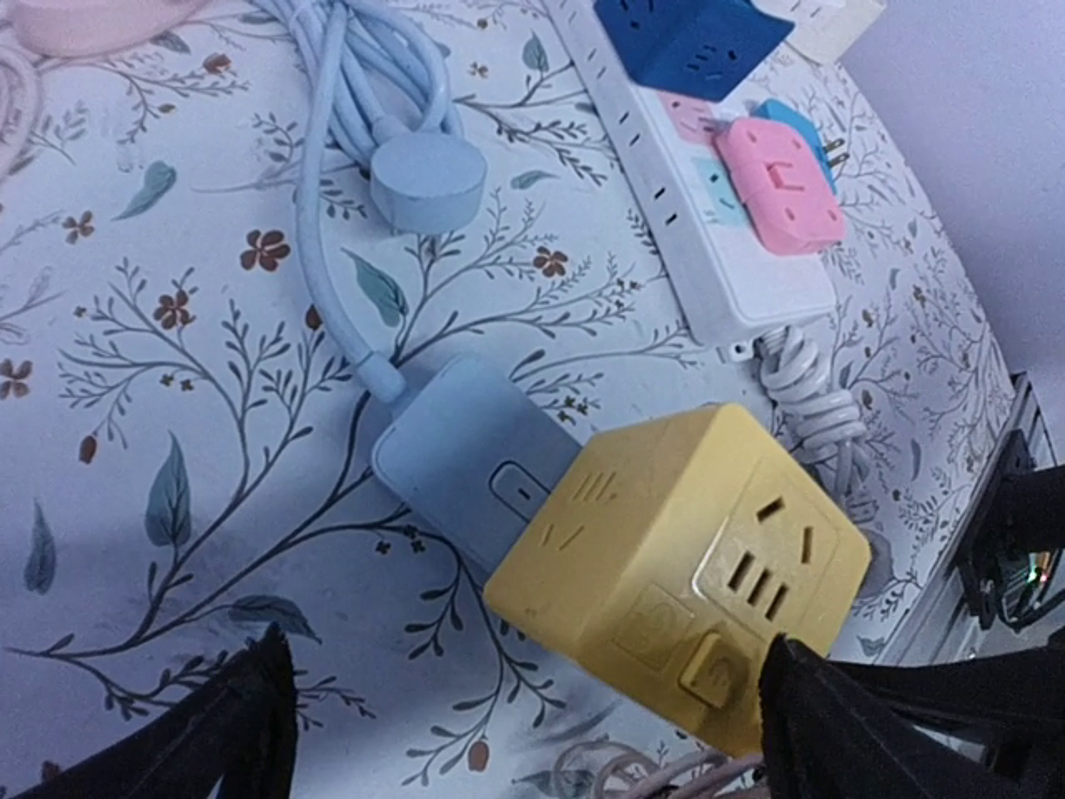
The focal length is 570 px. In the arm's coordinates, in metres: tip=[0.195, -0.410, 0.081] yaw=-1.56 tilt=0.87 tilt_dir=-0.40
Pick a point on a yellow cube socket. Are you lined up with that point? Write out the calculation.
Yellow cube socket: pixel (686, 545)
Going straight down, the gripper lands at: (426, 639)
Offset right in the picture ≈ 0.024 m
Offset up in the picture ≈ 0.024 m
Picture right, in the arm's axes = (cos(yaw), sin(yaw)) = (cos(-1.56), sin(-1.56)) = (0.011, -1.000)
Picture up, in the arm's axes = (-sin(yaw), cos(yaw)) = (1.000, 0.011)
Move = offset right * picture right + offset up * picture up = 0.024 * (0.011, -1.000) + 0.024 * (1.000, 0.011) = (0.024, -0.024) m
Goal = tip + move = (0.195, -0.410) + (0.024, -0.024) = (0.219, -0.434) m
Length of the move = sqrt(0.024^2 + (-0.024)^2) = 0.034 m
Lined up (within 0.02 m)? 0.034 >= 0.02, so no
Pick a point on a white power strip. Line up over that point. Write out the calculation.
White power strip: pixel (738, 290)
Going straight down, the gripper lands at: (426, 639)
Offset right in the picture ≈ 0.106 m
Offset up in the picture ≈ 0.123 m
Picture right, in the arm's axes = (cos(yaw), sin(yaw)) = (cos(-1.56), sin(-1.56)) = (0.011, -1.000)
Picture up, in the arm's axes = (-sin(yaw), cos(yaw)) = (1.000, 0.011)
Move = offset right * picture right + offset up * picture up = 0.106 * (0.011, -1.000) + 0.123 * (1.000, 0.011) = (0.124, -0.105) m
Goal = tip + move = (0.195, -0.410) + (0.124, -0.105) = (0.319, -0.515) m
Length of the move = sqrt(0.124^2 + (-0.105)^2) = 0.162 m
Lined up before the move (within 0.02 m)? 0.162 >= 0.02, so no
